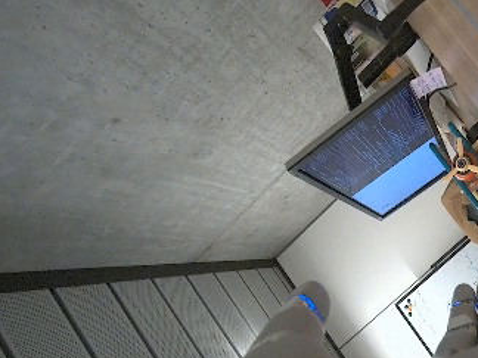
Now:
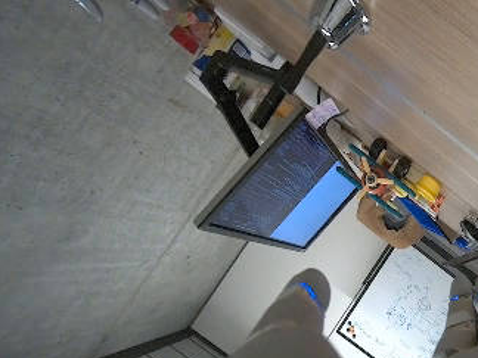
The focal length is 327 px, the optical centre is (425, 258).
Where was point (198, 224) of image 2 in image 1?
[289, 168]
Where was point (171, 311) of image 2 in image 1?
[264, 240]
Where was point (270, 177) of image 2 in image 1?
[363, 138]
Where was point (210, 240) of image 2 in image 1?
[306, 187]
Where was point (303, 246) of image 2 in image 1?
[381, 215]
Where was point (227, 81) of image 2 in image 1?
[349, 37]
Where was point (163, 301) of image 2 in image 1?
[258, 229]
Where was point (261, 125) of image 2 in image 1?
[367, 84]
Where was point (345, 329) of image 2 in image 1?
[404, 305]
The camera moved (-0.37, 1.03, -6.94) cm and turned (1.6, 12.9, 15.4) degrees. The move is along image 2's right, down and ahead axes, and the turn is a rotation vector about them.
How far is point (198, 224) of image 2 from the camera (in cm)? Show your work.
Same point in image 1: (289, 168)
Lens distortion: small, but non-square pixels can throw off triangulation
Depth by eye ≈ 77.1 cm
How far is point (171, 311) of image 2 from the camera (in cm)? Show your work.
Same point in image 1: (264, 240)
Lens distortion: small
Without the rotation = (264, 240) rotated by (-1.6, -12.9, -15.4) degrees = (162, 308)
Parallax in x = 162 - 171 = -9 px, too small to triangulate
Depth by eye ≈ 206.8 cm
